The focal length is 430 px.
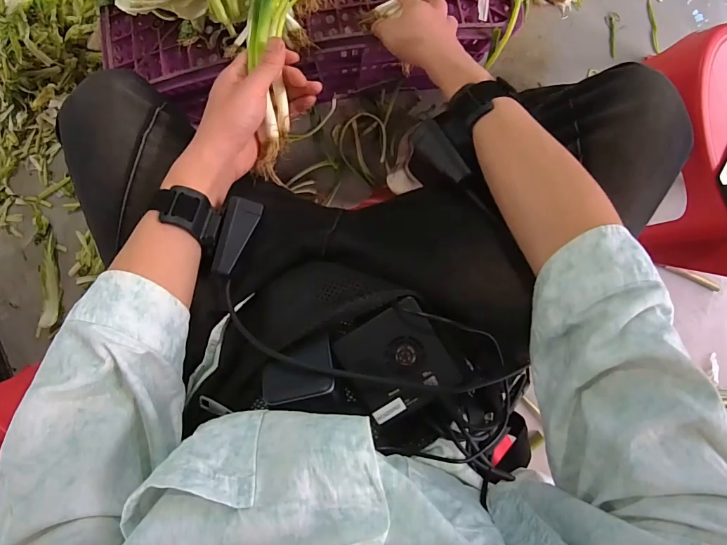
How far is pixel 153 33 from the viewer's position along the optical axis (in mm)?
488

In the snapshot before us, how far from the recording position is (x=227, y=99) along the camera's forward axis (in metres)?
0.356

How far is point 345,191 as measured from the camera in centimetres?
90.4

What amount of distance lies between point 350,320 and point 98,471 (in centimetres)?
20.7

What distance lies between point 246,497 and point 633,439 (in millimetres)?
207

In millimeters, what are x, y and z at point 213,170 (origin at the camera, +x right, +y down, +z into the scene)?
(-129, -90, 353)

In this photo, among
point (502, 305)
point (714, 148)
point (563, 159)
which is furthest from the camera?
point (714, 148)

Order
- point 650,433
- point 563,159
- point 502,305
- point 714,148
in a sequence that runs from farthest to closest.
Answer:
point 714,148, point 502,305, point 563,159, point 650,433

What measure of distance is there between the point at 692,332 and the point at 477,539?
4.049 ft

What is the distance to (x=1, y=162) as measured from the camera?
84.5 cm

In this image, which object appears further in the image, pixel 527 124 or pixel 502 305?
pixel 502 305

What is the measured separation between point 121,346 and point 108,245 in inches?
6.79

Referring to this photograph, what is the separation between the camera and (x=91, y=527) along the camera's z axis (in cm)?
18.1

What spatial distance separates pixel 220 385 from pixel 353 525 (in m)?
0.191

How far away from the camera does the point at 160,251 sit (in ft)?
1.051

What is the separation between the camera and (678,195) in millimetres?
584

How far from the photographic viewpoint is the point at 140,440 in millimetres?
279

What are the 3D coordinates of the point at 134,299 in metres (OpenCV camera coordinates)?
(-0.171, 0.018, 0.292)

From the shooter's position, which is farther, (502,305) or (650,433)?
(502,305)

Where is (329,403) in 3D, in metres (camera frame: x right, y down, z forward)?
(-0.024, 0.095, 0.304)

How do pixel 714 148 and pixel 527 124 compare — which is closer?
pixel 527 124

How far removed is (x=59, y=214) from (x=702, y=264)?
1.456 metres

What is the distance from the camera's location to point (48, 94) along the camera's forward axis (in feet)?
2.558
